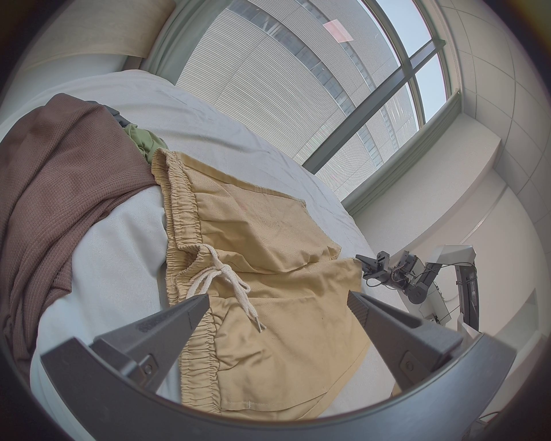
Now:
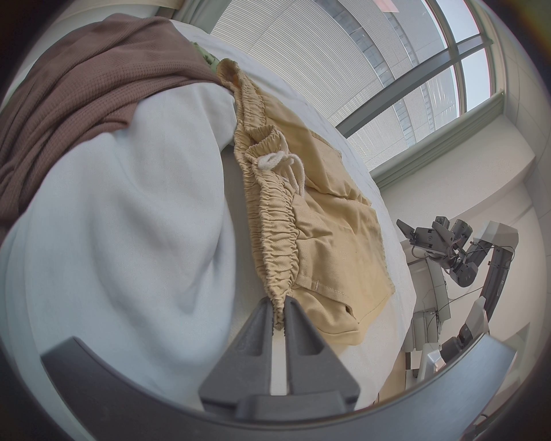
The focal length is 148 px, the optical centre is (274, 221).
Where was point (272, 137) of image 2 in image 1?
[200, 258]
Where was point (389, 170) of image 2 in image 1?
[360, 196]
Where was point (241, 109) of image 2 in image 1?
[171, 222]
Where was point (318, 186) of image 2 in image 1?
[270, 270]
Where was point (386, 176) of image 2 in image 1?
[359, 201]
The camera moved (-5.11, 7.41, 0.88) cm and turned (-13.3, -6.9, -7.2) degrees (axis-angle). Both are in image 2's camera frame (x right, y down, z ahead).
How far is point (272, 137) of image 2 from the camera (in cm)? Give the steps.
Same point in image 1: (200, 258)
Lens distortion: too large to triangulate
Depth ≈ 12.4 cm
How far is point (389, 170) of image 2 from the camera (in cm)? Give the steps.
Same point in image 1: (360, 196)
Lens distortion: too large to triangulate
Depth ≈ 137.8 cm
